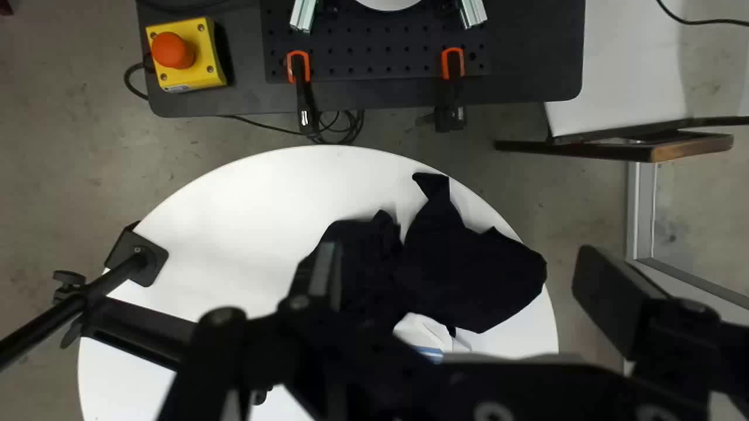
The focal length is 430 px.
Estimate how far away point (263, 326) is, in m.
0.111
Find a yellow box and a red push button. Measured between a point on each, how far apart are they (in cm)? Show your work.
Yellow box: pixel (202, 64), depth ≈ 52.8 cm
Red push button: pixel (172, 49), depth ≈ 50.0 cm
Difference across the image ≈ 2.5 cm
Depth difference = 52.8 − 50.0 = 2.8 cm
Total distance = √(difference across the image² + depth difference²) = √(2.5² + 2.8²) = 3.8 cm
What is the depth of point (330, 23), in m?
0.554
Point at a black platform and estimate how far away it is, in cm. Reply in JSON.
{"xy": [380, 93], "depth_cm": 59.5}
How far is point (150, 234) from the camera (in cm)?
76.0
